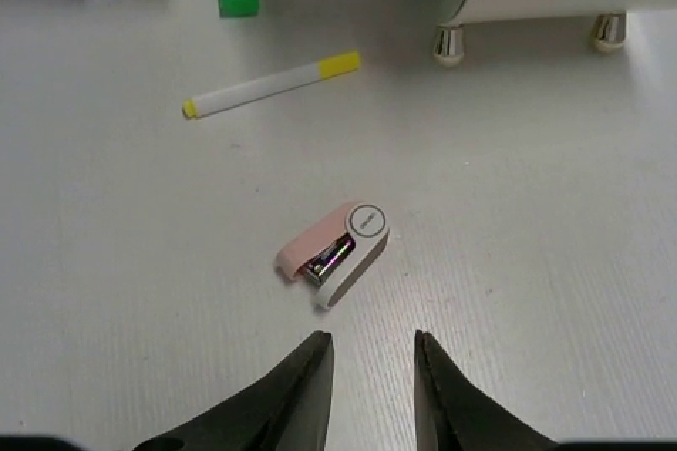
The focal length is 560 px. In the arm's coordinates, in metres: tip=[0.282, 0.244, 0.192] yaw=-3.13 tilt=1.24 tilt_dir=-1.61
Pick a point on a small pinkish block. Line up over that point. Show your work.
Small pinkish block: pixel (334, 252)
Going straight down, the gripper lands at: (342, 421)
Error right in the image ≈ -0.009 m
Error up in the image ≈ 0.093 m
Image right, in the arm's axes = (cos(yaw), sin(yaw)) = (cos(-3.13), sin(-3.13)) = (-1.000, -0.012)
Image up, in the arm's axes = (-sin(yaw), cos(yaw)) = (0.012, -1.000)
Move = error right × image right + error up × image up = -0.009 × (-1.000, -0.012) + 0.093 × (0.012, -1.000) = (0.010, -0.093) m
Target = tip + move = (0.282, 0.244) + (0.010, -0.093) = (0.292, 0.151) m
Length of the move = √(0.010² + (-0.093)²) = 0.094 m
Lined up before moving (within 0.02 m)? 0.094 ≥ 0.02, so no
